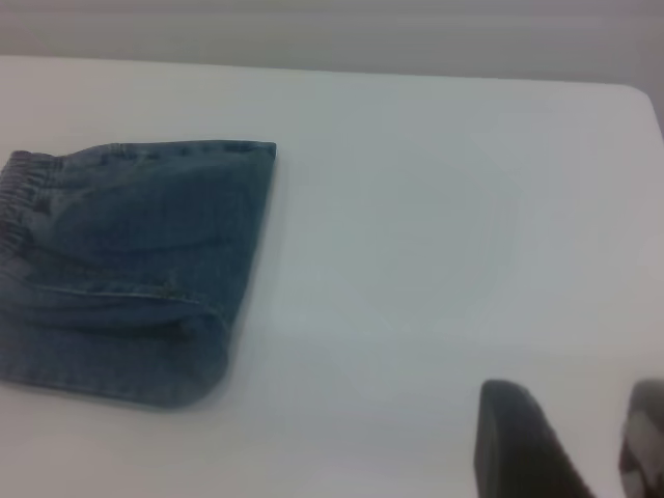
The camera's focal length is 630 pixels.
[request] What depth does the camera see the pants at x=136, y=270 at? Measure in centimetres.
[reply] 53.0
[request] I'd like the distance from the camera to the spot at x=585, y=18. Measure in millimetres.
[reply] 718
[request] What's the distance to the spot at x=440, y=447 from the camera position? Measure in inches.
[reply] 17.7
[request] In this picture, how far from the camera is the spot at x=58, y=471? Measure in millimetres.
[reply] 445
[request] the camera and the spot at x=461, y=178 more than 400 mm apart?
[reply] Yes.
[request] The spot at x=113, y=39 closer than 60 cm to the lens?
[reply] No.
